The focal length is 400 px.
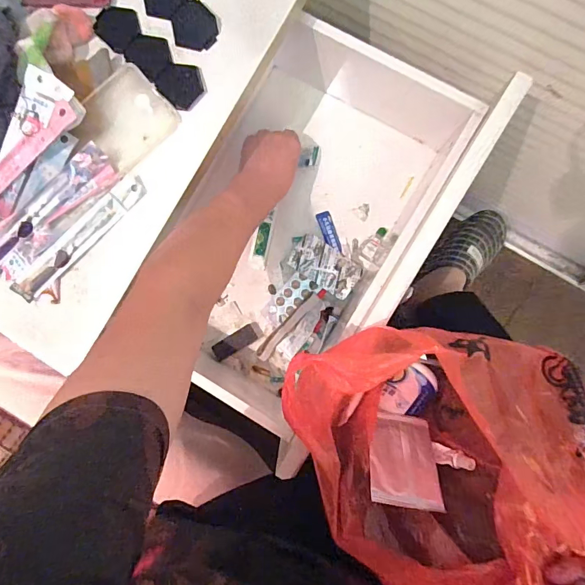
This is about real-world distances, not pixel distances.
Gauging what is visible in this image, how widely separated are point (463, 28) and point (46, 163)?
54.6cm

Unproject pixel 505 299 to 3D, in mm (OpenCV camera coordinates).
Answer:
(495, 17, 999)

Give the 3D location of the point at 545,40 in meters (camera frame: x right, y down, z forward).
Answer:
(0.293, -0.297, 0.503)

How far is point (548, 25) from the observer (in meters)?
0.484

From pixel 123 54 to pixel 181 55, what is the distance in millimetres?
66

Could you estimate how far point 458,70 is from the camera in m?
0.621

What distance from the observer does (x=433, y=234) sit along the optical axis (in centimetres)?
46.5

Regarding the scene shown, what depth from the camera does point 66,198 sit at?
416 mm

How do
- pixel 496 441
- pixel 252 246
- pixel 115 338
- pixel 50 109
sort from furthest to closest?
1. pixel 252 246
2. pixel 50 109
3. pixel 496 441
4. pixel 115 338

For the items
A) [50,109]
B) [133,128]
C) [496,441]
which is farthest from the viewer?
[133,128]

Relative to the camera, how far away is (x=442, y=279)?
0.784 metres

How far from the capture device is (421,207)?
48.6cm

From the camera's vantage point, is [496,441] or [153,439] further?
[496,441]

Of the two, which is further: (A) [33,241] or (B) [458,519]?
(A) [33,241]

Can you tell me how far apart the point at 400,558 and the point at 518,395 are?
167mm

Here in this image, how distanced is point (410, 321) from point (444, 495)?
1.140ft

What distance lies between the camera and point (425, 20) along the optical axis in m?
0.570

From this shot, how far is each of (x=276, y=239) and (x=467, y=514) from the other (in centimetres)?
40.1

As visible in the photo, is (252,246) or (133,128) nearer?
(133,128)

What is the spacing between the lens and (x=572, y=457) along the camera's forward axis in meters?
0.337

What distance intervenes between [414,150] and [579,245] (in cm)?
52.9

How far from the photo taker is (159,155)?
1.413ft

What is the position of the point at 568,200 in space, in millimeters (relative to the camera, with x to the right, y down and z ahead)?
(500, -169, 785)
